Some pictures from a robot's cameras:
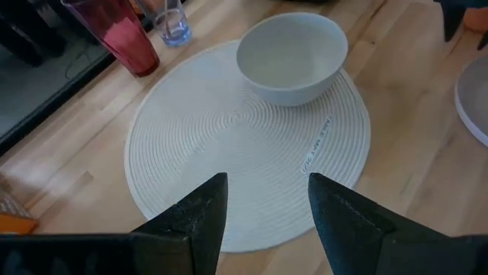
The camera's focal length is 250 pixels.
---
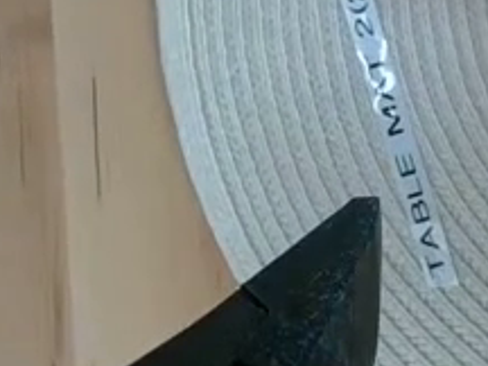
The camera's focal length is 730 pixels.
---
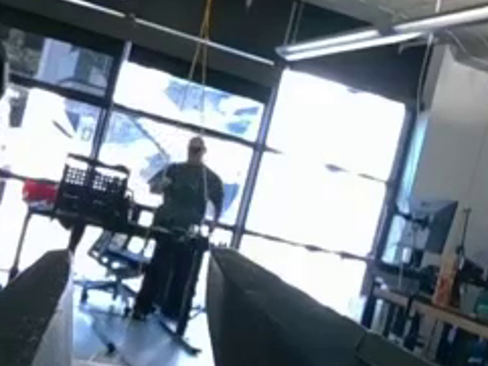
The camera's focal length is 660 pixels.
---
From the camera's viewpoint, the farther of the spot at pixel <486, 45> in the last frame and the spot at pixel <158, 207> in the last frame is the spot at pixel <486, 45> in the last frame.
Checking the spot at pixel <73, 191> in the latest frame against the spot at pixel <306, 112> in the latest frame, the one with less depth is the spot at pixel <73, 191> in the latest frame.
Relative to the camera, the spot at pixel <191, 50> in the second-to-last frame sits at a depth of 22.3cm.
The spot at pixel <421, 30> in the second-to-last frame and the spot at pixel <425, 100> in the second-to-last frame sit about 2.0cm from each other.
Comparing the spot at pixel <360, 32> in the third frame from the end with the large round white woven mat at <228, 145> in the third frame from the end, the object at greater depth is the spot at pixel <360, 32> in the third frame from the end.
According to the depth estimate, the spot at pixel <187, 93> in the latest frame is 516.6cm from the camera.
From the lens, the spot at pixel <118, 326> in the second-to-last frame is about 24.1cm away.
